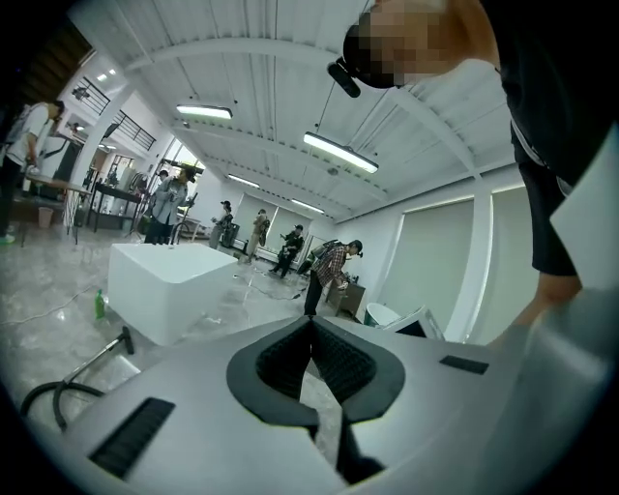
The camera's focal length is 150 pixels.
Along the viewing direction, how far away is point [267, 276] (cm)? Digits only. 396.1
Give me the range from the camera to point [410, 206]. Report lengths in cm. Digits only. 260.2
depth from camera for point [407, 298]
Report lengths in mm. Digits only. 2138
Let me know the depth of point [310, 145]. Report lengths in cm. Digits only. 243.1
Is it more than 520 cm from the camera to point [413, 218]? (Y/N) N
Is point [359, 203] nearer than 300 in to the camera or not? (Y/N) Y
